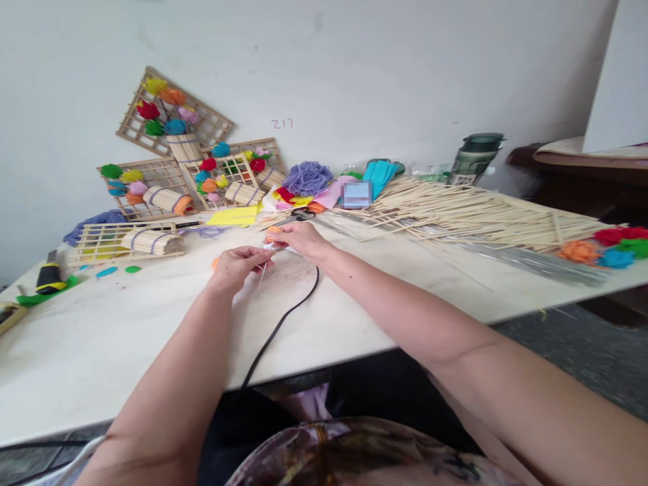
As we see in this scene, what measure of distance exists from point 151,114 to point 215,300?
2.010 feet

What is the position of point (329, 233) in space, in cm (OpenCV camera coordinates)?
(0.9, -3.0, 49.6)

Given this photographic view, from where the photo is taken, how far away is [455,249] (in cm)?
43.5

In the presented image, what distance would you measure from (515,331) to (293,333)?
123.4 centimetres

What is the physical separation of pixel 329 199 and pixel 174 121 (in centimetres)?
47.8

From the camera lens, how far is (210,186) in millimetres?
530

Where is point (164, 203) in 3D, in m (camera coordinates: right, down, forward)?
(-0.466, -0.153, 0.548)

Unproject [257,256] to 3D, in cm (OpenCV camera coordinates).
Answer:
(-10.4, 2.9, 31.9)

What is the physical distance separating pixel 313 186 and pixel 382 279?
0.407 meters

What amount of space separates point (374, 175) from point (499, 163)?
0.676 meters

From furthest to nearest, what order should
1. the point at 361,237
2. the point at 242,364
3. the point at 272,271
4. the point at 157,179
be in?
1. the point at 157,179
2. the point at 361,237
3. the point at 272,271
4. the point at 242,364

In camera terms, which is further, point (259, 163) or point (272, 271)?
point (259, 163)

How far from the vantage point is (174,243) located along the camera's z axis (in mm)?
459

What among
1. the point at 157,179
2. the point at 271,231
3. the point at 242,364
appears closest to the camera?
the point at 242,364

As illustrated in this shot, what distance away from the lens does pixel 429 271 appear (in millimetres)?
385

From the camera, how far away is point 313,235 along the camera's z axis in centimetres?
31.3

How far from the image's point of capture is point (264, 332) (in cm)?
28.1

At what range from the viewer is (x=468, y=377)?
0.213 m

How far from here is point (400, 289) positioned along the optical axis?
0.264 metres

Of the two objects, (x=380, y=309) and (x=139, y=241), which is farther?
(x=139, y=241)

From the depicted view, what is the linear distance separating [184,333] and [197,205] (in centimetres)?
55.9

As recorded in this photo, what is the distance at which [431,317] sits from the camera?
0.238 metres
